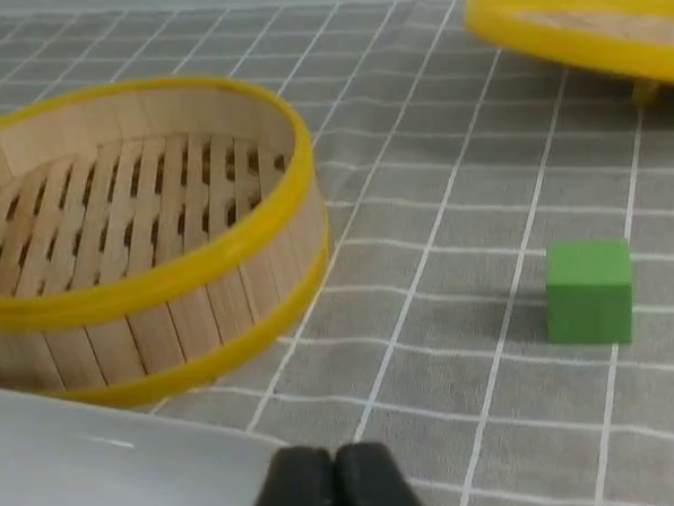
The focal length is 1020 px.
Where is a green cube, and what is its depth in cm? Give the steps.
Pixel: (590, 267)
Endpoints: (589, 240), (589, 343)
Apparent size = 343 − 240 = 103 px
True size ≈ 4.6 cm
Distance = focal length × true size ÷ apparent size = 1020 × 4.6 ÷ 103 = 45.6 cm
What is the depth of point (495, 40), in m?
0.576
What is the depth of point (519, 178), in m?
0.589
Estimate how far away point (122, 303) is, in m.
0.445
